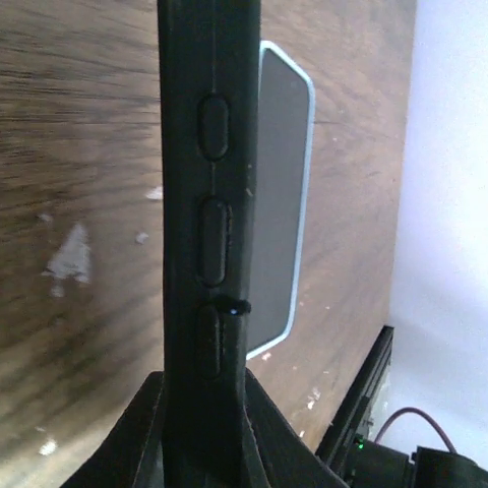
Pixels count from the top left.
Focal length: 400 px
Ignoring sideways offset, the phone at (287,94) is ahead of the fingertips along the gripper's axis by 0.144 m.
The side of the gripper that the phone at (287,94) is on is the right.
